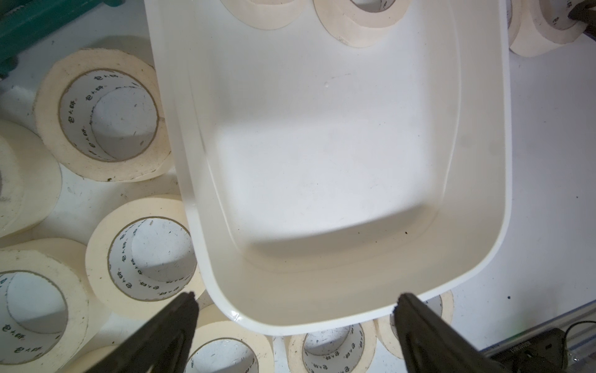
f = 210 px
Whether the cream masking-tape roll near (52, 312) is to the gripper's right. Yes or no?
no
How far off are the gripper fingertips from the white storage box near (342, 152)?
211 millimeters
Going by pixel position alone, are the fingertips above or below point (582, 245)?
below
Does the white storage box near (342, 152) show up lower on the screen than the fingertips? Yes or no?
no
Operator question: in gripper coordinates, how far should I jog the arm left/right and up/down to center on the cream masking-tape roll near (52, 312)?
left 259 millimeters, down 124 millimeters
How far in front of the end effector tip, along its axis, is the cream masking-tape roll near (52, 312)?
78 millimeters
